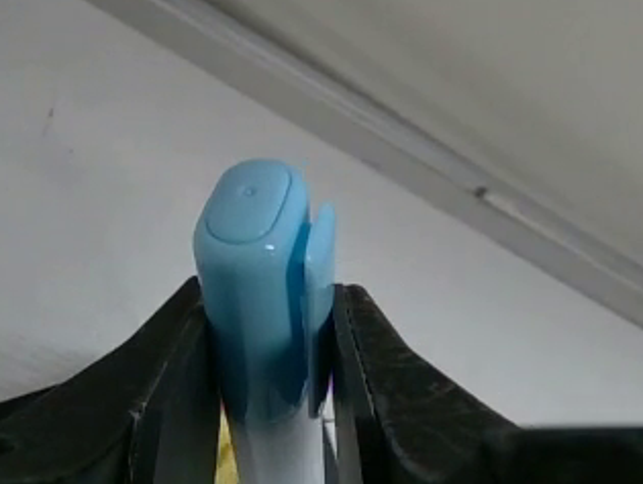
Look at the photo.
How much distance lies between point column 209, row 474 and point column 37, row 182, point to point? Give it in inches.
Close to 10.1 inches.
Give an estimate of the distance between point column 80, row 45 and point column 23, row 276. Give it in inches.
Looks like 4.6 inches.
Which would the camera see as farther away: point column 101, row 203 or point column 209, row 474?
Point column 101, row 203, by depth.
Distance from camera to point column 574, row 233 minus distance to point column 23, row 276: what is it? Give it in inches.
It's 7.4 inches farther away.
